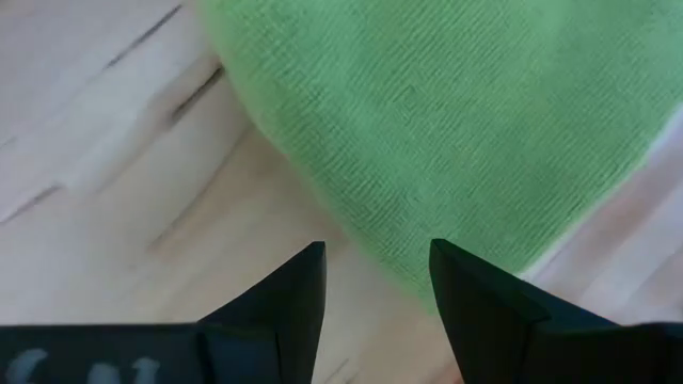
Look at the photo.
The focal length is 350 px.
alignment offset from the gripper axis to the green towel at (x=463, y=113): right by 3.6 centimeters, then up by 3.9 centimeters
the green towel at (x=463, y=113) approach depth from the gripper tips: 4.2 centimeters
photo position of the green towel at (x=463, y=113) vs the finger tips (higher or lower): higher
